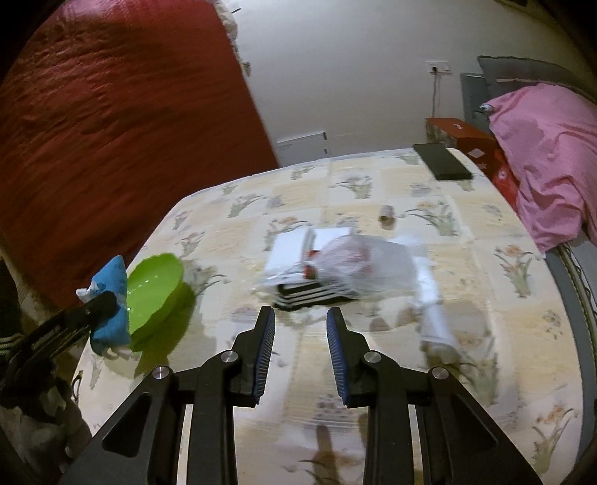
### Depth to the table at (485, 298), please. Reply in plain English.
It's 175 millimetres away.

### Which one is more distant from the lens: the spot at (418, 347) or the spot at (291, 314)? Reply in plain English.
The spot at (291, 314) sits farther back.

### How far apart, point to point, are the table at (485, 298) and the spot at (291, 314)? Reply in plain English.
I get 210 millimetres.

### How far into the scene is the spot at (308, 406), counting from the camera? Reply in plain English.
The depth is 167 millimetres.

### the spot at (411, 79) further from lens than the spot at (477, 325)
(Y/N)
Y.

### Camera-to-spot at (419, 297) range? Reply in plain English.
Close to 183 millimetres.

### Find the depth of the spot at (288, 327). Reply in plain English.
It's 231 millimetres away.

